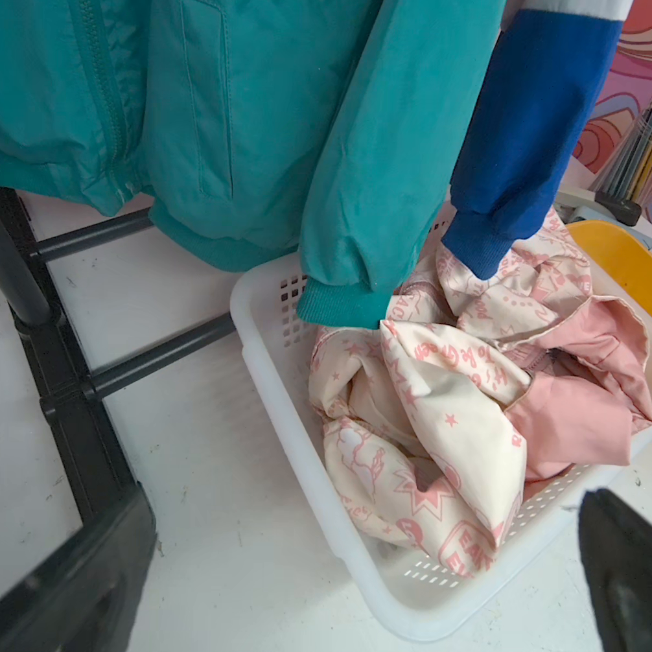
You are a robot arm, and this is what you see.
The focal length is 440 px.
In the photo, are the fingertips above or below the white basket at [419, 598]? Above
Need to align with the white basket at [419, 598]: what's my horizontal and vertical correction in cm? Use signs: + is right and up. [+3, -18]
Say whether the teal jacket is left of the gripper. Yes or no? Yes
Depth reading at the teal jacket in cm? 22
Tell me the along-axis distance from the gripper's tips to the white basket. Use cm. 8
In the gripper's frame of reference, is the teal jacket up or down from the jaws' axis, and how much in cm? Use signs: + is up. +8
